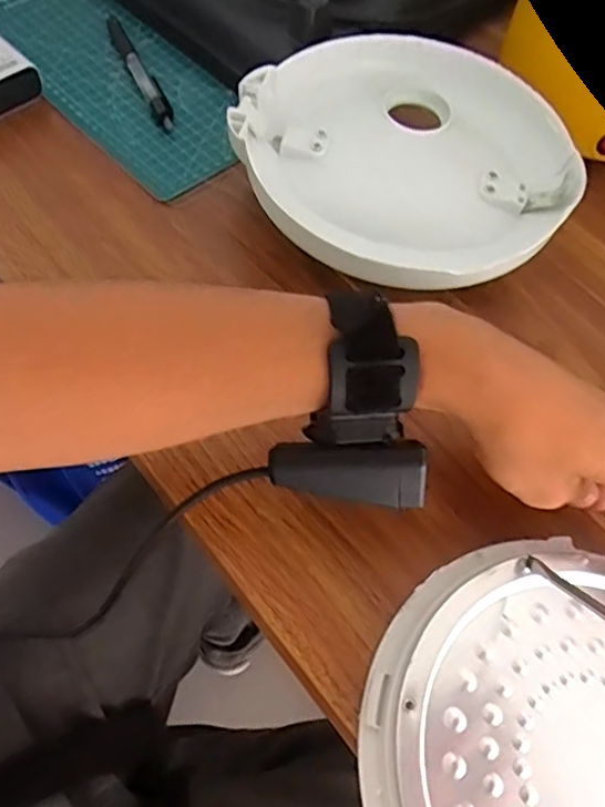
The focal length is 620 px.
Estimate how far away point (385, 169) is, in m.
0.382
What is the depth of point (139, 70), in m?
0.466
